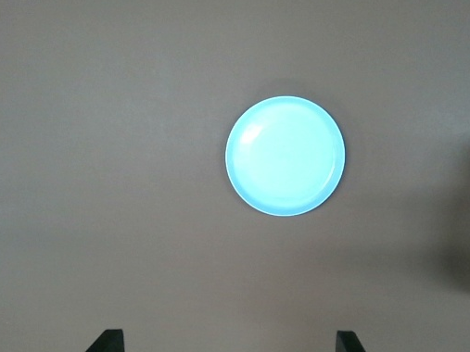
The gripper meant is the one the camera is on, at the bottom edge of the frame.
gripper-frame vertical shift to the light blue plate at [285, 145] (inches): up: 5
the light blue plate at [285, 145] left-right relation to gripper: right
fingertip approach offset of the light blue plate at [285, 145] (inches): 16
